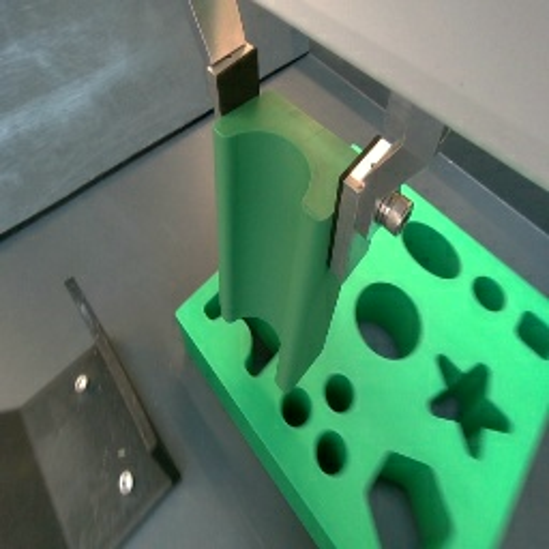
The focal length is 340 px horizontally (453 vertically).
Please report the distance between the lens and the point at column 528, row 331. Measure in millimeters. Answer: Somewhere near 281 mm.
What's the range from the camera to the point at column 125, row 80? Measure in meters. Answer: Roughly 0.403 m.
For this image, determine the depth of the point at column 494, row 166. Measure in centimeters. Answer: Around 39.0 cm.
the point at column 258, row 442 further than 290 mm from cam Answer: No
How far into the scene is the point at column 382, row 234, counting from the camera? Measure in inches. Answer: 12.0 in from the camera.
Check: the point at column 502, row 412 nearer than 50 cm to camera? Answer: Yes
